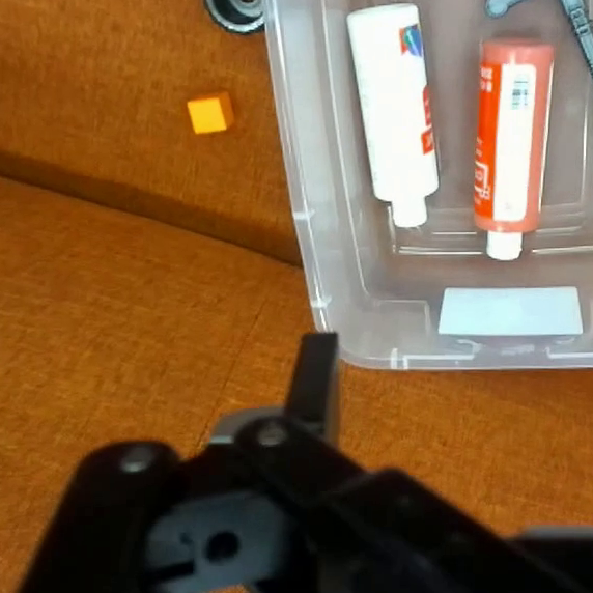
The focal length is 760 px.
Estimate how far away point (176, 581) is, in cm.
11.2
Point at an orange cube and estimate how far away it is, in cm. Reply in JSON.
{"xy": [207, 108], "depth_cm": 60.6}
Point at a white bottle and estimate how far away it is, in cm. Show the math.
Location: (388, 25)
Opposite edges: (381, 7), (414, 226)
Size in pixels = √((414 − 381)² + (226 − 7)²) = 221 px
True size ≈ 17.4 cm
Depth = focal length × true size / size in pixels = 760 × 17.4 / 221 = 59.8 cm
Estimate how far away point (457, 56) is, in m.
0.595
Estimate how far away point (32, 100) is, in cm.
65.1
